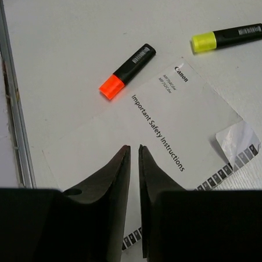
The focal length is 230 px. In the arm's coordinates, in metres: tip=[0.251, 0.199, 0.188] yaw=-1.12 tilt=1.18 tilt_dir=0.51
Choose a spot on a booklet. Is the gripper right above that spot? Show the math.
Booklet: at (173, 129)
Where the gripper would land: (156, 173)
Gap right in the picture ≈ 0.024 m
Gap up in the picture ≈ 0.058 m
Picture right, in the arm's axes = (cos(yaw), sin(yaw)) = (cos(-1.12), sin(-1.12)) = (0.436, -0.900)
Picture up, in the arm's axes = (-sin(yaw), cos(yaw)) = (0.900, 0.436)
Move = gap right × picture right + gap up × picture up = 0.024 × (0.436, -0.900) + 0.058 × (0.900, 0.436) = (0.063, 0.004) m
New position = tip + move = (0.251, 0.199) + (0.063, 0.004) = (0.314, 0.203) m
Length of the move = √(0.063² + 0.004²) = 0.063 m
Lined up (within 0.02 m)? 0.063 ≥ 0.02, so no
